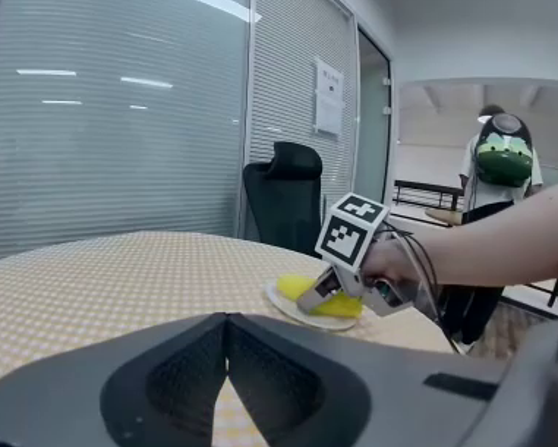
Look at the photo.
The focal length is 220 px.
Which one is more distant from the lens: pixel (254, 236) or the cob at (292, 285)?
pixel (254, 236)

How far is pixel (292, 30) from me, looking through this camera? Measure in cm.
105.9 centimeters

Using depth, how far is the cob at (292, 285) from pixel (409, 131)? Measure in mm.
2905 millimeters

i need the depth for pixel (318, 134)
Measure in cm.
139.6 centimeters

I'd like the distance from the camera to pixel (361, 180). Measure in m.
2.308 meters

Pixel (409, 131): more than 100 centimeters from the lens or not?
yes

